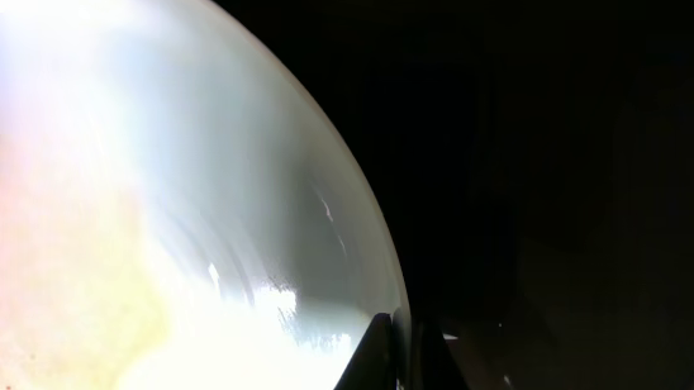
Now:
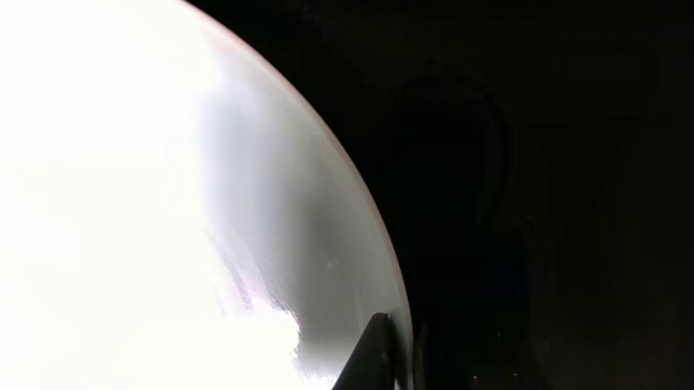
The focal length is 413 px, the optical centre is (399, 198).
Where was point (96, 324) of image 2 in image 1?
[32, 252]
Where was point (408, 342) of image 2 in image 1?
on the gripper
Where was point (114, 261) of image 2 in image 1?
[39, 184]
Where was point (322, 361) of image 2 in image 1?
[264, 269]
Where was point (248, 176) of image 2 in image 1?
[164, 80]
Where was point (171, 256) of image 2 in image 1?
[97, 173]
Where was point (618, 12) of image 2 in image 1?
out of view
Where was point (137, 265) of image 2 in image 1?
[63, 186]
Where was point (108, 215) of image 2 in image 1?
[23, 136]
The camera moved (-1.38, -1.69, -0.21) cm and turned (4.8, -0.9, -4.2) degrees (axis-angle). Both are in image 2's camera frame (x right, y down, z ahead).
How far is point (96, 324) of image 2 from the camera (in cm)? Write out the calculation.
In image 1: (32, 252)
Lens distortion: small
Without the rotation = (32, 252) rotated by (-4.8, 0.9, 4.2) degrees = (35, 260)
Parallax in y = 260 - 324 = -64 px
Pixels from centre = 260 - 198 = 62 px
Depth = (focal length * move down - pixels from centre * move ahead) / parallax = (413 * (-1.69) - 62 * (-0.21)) / (-64) = (-697.97 - (-13.02)) / (-64) = -684.95 / (-64) = 10.7 cm
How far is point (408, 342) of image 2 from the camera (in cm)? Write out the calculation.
In image 1: it moves with the camera, so can't triangulate
Estimated depth ≈ 8.3 cm
